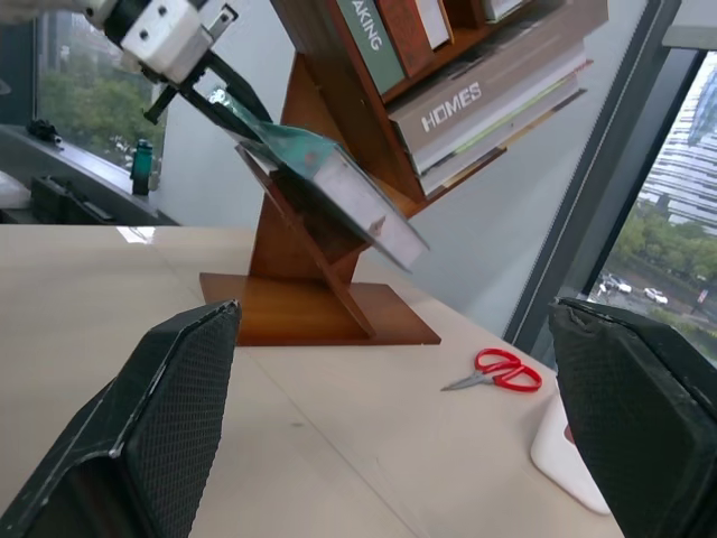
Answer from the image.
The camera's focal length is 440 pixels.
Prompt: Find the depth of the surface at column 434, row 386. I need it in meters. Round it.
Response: It's about 0.51 meters away.

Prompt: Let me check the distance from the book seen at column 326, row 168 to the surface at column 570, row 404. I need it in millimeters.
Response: Best guess: 298 millimeters.

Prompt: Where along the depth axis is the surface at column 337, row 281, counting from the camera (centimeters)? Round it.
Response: The depth is 51 centimeters.

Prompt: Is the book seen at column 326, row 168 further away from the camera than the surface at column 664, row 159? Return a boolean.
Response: False

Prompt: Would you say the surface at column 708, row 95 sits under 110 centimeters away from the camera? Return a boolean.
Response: True

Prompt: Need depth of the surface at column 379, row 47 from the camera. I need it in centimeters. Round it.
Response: The camera is 40 centimeters from the surface at column 379, row 47.

